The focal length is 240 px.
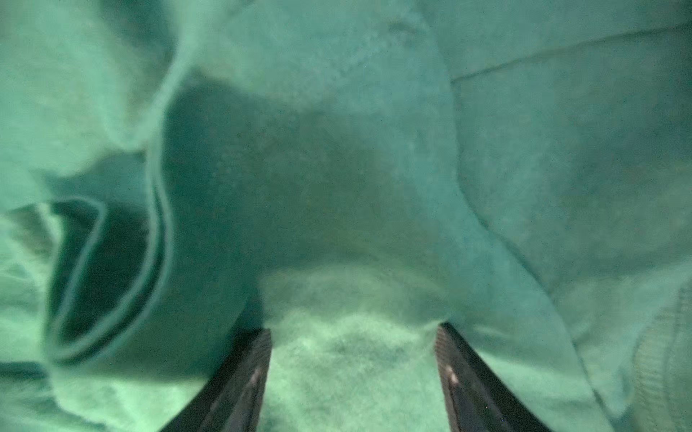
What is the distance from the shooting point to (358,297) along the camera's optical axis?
92 mm

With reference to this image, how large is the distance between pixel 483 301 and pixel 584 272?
38mm

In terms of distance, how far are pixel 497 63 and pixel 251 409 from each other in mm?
125

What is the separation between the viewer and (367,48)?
0.222ft

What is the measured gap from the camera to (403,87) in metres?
0.072

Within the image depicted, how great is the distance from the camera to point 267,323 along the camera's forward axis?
9.3 centimetres

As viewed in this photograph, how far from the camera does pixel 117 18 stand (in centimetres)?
6.0

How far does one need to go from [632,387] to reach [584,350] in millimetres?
27

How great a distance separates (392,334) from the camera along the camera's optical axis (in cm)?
9.5

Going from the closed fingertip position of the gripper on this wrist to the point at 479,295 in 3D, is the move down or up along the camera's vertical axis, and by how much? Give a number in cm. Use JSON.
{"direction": "up", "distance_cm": 1.9}

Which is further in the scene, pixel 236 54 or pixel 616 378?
pixel 616 378

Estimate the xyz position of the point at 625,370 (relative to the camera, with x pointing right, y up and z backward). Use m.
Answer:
(0.111, -0.063, -0.097)

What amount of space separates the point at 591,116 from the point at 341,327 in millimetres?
105

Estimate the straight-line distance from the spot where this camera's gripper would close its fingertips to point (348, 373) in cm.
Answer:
1.7

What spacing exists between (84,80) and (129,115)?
0.013 metres

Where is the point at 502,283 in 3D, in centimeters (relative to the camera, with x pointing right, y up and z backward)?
(5.6, -2.8, -8.8)

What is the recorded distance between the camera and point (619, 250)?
0.084 metres

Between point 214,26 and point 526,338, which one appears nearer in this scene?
point 214,26

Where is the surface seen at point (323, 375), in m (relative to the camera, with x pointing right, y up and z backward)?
(-0.010, -0.067, -0.100)

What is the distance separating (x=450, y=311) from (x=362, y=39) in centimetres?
9.1

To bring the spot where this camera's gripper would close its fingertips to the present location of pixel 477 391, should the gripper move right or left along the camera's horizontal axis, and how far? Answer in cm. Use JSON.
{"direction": "right", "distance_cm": 3.6}

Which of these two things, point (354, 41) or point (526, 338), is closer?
point (354, 41)

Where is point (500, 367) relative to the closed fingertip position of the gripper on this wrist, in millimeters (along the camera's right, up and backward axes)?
(63, -12, -3)

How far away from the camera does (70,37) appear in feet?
0.202

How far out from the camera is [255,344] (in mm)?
78
